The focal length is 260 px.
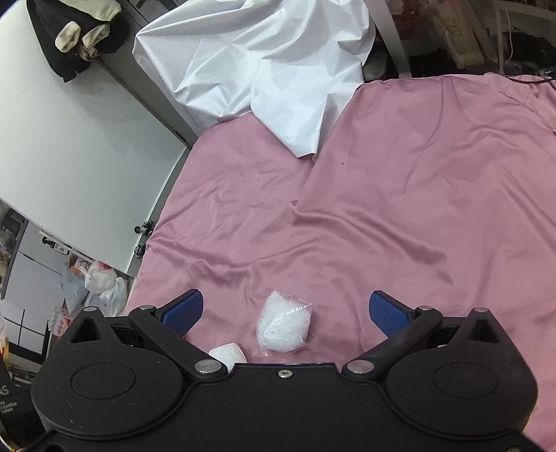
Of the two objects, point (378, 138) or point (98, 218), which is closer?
point (378, 138)

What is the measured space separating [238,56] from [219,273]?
55.2 cm

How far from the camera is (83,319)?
67mm

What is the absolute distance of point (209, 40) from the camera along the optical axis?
55.5 centimetres

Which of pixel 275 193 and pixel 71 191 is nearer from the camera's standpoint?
pixel 275 193

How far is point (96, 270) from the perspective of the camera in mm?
1155

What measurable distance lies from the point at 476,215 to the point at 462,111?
0.539ft

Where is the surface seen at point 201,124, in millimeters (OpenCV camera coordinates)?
(-275, -343, 773)

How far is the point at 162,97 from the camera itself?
1215mm

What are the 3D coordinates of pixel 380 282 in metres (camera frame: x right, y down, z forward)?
(0.093, 0.053, 0.239)

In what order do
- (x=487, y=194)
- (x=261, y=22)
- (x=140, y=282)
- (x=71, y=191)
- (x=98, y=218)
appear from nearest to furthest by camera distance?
(x=487, y=194) < (x=140, y=282) < (x=261, y=22) < (x=71, y=191) < (x=98, y=218)

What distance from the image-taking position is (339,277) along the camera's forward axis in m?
0.266

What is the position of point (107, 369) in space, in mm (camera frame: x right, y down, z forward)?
(-44, 35, 46)

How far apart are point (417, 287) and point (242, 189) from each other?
308mm

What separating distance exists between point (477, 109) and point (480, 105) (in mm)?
11

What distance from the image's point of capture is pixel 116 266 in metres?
1.229

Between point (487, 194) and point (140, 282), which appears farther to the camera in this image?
point (140, 282)

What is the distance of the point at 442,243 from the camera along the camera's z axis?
0.217 meters

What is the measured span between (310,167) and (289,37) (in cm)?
37.4

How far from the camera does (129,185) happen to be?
4.188 feet

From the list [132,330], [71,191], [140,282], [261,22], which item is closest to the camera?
[132,330]

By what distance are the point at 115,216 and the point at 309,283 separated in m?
1.348

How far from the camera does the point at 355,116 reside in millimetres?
364
